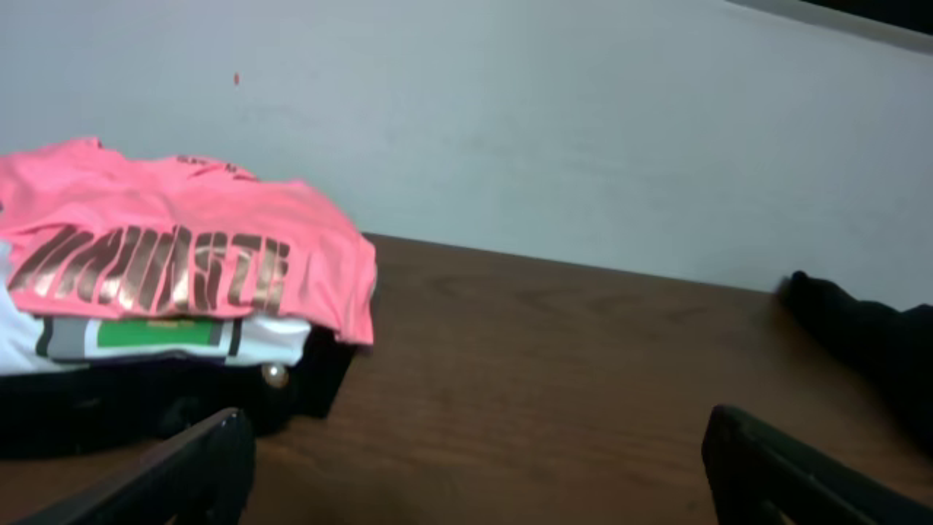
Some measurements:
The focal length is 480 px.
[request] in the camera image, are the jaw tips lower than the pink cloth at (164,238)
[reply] Yes
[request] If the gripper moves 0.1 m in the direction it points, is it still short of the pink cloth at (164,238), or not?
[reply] Yes
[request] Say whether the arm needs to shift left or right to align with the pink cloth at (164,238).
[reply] Left
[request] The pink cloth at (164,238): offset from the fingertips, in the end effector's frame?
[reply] Left: 0.208 m, down: 0.053 m, forward: 0.223 m
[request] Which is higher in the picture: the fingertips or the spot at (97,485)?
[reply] The fingertips
